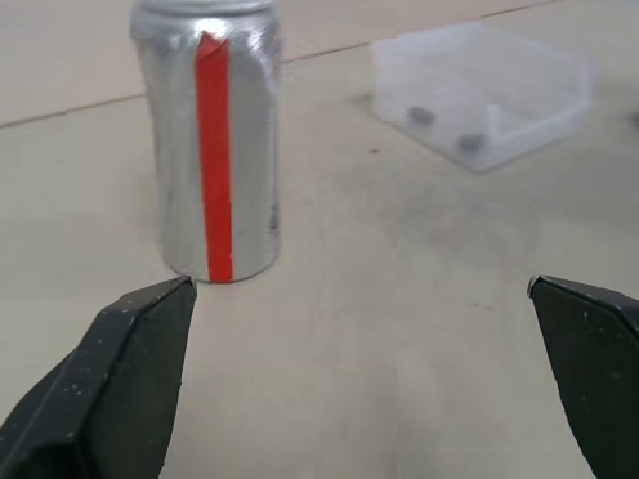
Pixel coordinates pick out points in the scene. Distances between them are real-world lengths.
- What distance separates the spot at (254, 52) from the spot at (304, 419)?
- About 0.116 m.
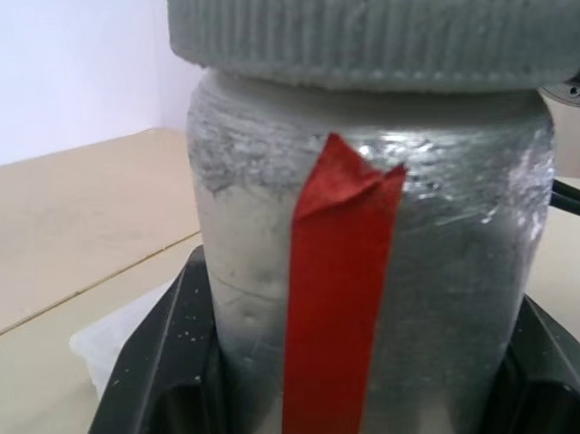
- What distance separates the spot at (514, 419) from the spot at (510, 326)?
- About 0.012 m.
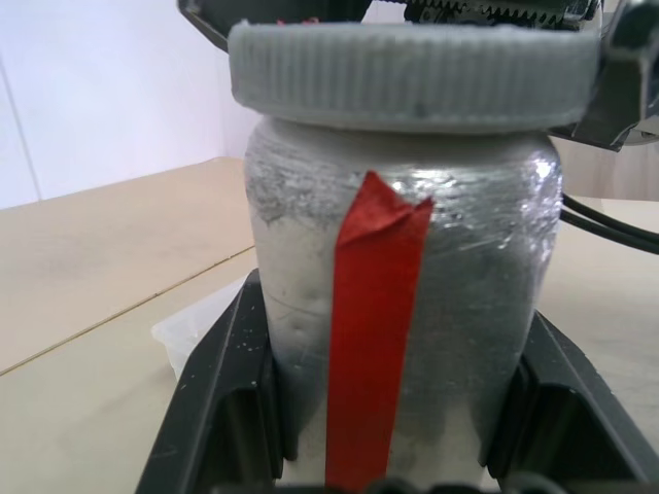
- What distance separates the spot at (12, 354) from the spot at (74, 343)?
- About 0.033 m.
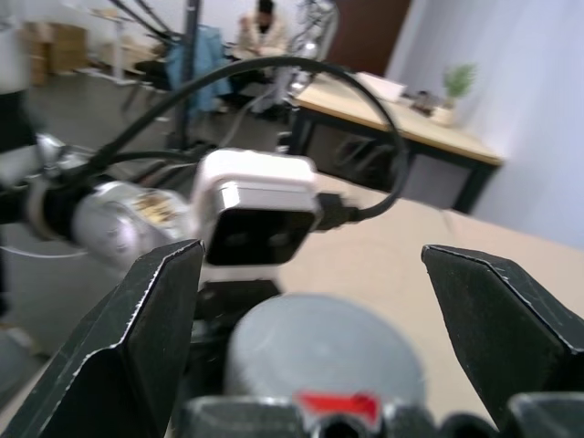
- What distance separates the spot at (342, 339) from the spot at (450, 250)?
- About 0.036 m.
